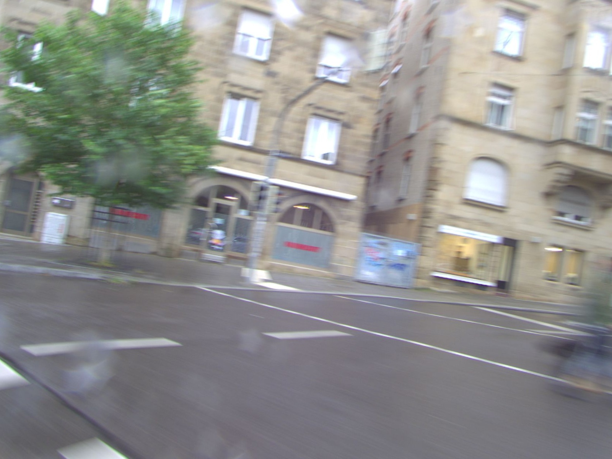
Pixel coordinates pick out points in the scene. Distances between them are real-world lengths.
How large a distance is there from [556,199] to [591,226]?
7.18ft

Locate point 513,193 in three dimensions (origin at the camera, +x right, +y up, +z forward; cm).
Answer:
(966, 159, 1743)

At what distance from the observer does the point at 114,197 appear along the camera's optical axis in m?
9.60

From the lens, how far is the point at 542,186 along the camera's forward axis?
17.6m

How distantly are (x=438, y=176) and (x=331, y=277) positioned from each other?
6.46 metres

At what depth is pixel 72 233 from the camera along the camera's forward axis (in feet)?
47.6

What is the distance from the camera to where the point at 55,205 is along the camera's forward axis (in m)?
14.4

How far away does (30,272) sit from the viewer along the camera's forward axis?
845cm

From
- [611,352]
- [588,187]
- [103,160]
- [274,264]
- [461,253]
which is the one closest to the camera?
[611,352]

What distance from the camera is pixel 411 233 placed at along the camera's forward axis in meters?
17.7

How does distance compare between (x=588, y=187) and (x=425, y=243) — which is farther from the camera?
(x=588, y=187)

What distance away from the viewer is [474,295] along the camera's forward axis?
1658cm

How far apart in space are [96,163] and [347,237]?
406 inches

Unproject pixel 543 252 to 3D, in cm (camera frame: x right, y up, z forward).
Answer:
(1119, -103, 1757)

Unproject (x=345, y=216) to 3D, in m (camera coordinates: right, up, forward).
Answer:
(1.70, 0.52, 16.13)

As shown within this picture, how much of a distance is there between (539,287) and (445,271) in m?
4.55

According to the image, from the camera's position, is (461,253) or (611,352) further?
(461,253)

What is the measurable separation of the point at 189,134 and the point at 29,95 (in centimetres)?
342

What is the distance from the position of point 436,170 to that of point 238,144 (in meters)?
8.73

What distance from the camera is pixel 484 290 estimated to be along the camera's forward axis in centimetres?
1713

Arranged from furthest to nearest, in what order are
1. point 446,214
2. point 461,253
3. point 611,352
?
point 461,253 > point 446,214 > point 611,352

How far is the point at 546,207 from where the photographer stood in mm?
17647

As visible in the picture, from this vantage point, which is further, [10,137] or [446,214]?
[446,214]
